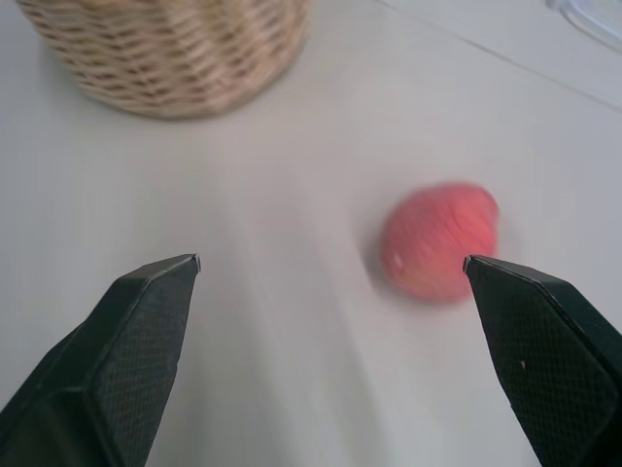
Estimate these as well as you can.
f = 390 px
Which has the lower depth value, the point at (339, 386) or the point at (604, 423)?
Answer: Going with the point at (604, 423).
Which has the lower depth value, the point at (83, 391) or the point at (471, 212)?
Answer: Going with the point at (83, 391).
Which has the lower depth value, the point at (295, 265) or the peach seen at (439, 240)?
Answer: Going with the peach seen at (439, 240).
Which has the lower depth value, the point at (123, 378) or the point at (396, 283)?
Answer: Going with the point at (123, 378).
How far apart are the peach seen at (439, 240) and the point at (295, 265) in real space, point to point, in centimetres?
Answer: approx 8.4 centimetres
